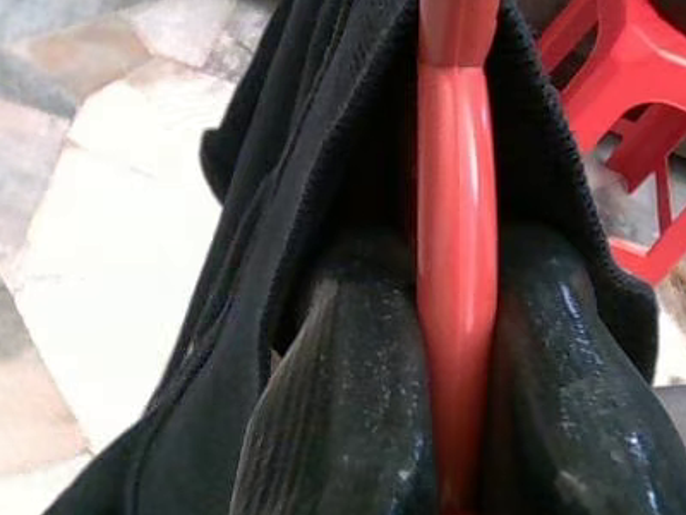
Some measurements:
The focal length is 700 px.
[INFO] depth of the point at (462, 100): 70 mm
[INFO] further back: the point at (18, 481) or the point at (24, 78): The point at (24, 78)
[INFO] the point at (652, 90) camera distance: 854 mm
[INFO] camera-to-point at (141, 158) distance: 1031 mm
[INFO] closer: the point at (246, 4) or the point at (103, 414): The point at (103, 414)
